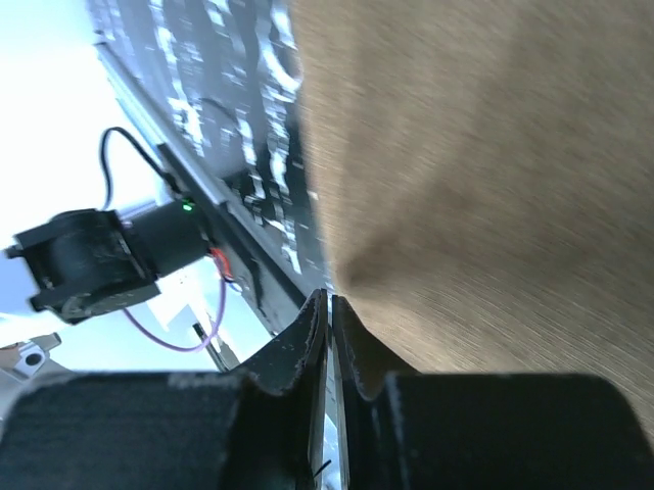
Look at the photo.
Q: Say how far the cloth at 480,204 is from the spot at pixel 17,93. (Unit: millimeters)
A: 600 mm
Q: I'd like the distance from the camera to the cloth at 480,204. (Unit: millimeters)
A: 108 mm
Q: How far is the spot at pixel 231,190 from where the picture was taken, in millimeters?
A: 299 mm
